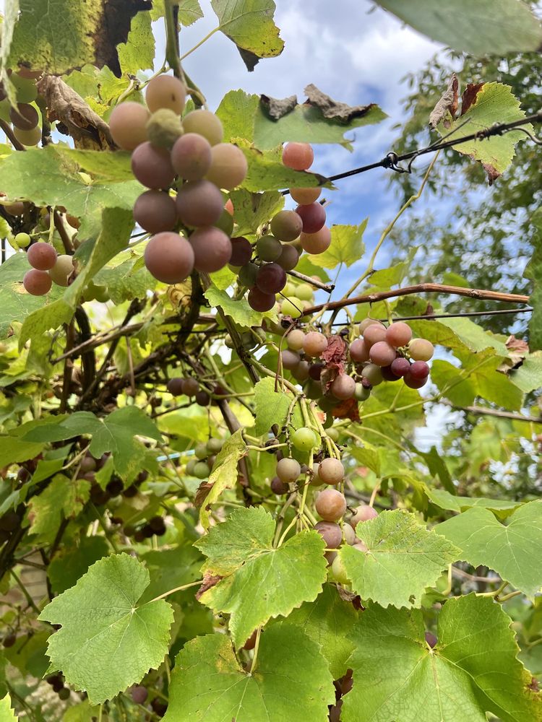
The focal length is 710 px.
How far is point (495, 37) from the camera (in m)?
0.214
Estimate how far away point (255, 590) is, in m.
0.355
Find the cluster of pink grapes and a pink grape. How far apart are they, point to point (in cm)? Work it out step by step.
Cluster of pink grapes: at (181, 172), depth ≈ 26.8 cm
Pink grape: at (169, 258), depth ≈ 26.8 cm
Offset across the image ≈ 3.3 cm
Depth offset = 26.8 - 26.8 = 0.0 cm
Distance = √(offset across the image² + depth offset²) = √(3.3² + 0.0²) = 3.3 cm
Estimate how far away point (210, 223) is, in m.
0.278
